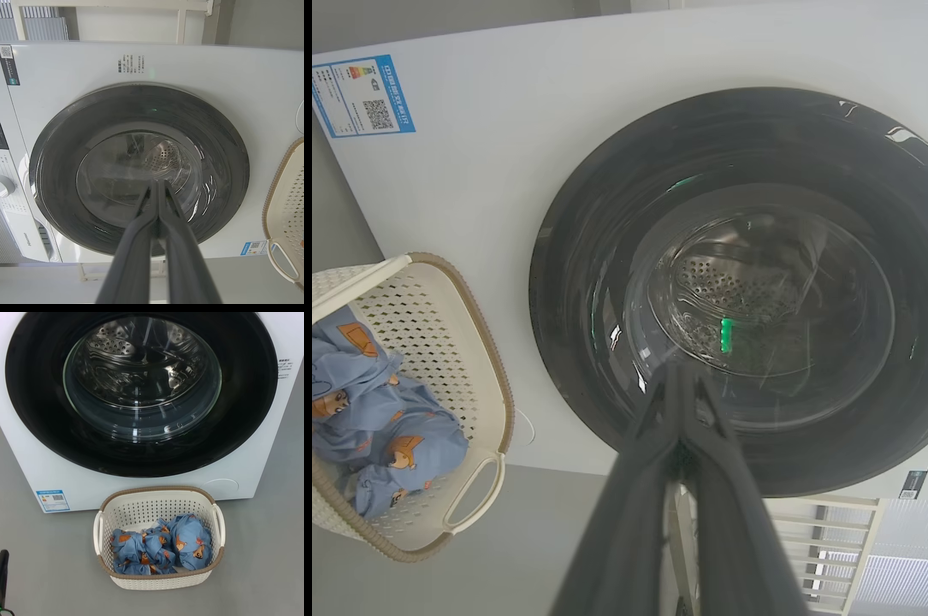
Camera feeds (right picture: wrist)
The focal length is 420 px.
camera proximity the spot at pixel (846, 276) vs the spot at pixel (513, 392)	The spot at pixel (846, 276)
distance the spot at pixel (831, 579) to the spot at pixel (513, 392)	212.3 centimeters
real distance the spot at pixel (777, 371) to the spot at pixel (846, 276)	15.9 centimeters
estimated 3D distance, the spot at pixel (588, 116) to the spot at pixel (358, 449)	38.1 centimeters
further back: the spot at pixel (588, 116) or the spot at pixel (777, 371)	The spot at pixel (777, 371)
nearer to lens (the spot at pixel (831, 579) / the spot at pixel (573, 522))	The spot at pixel (573, 522)
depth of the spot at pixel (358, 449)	44.4 centimeters
